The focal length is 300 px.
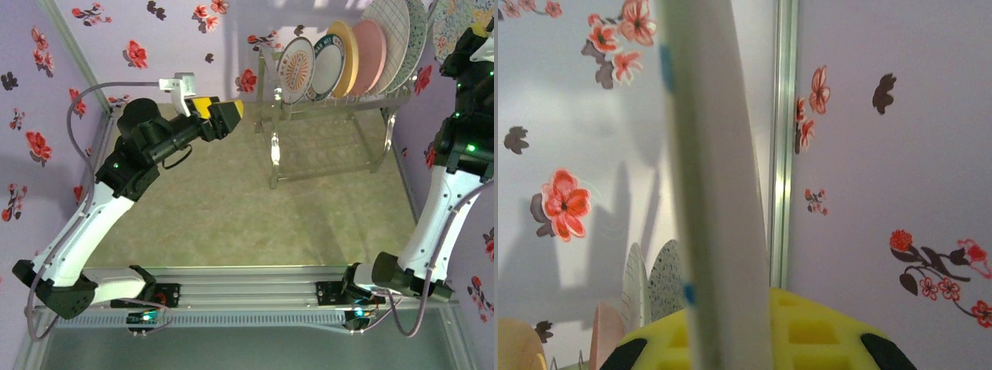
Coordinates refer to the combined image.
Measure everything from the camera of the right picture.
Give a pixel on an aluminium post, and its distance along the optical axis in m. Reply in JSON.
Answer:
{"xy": [784, 116], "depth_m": 0.531}

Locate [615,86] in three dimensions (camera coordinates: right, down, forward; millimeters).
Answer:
(-210, -157, 474)

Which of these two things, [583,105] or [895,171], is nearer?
[895,171]

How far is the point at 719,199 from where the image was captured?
0.193 ft

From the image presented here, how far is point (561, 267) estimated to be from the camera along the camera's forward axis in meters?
0.504

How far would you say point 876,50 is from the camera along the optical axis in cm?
33.3

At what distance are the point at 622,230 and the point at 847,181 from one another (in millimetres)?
379

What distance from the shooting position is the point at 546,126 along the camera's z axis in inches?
18.07

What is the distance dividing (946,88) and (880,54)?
0.098m

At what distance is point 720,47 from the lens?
0.202ft

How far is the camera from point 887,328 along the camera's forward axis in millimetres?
336

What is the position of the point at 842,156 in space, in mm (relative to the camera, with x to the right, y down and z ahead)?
(128, -40, 404)

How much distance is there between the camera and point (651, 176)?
515mm

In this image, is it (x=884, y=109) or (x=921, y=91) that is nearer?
(x=921, y=91)

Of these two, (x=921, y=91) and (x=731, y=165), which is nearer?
(x=731, y=165)

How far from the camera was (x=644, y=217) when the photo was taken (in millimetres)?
525

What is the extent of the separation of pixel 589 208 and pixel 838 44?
45.8 cm

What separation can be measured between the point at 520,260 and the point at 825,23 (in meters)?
0.601
